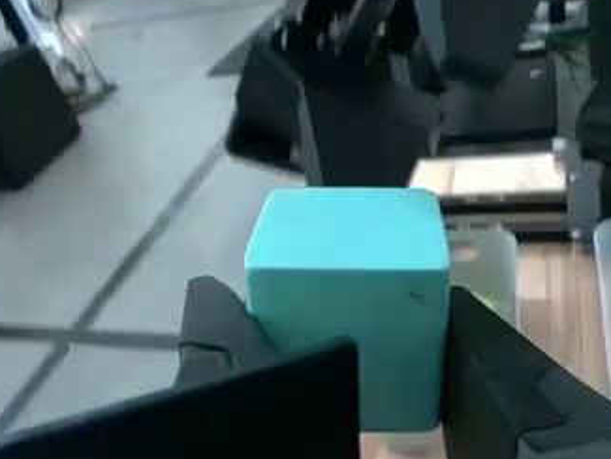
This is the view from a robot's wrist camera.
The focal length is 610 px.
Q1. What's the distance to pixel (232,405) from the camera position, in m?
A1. around 0.054m

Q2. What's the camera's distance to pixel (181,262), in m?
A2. around 2.407m

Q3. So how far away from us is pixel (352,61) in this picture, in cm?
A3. around 19.3cm

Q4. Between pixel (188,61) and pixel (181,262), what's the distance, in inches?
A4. around 94.0in

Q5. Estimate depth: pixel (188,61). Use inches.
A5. around 172.0in

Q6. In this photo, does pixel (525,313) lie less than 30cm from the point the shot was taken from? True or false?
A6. false

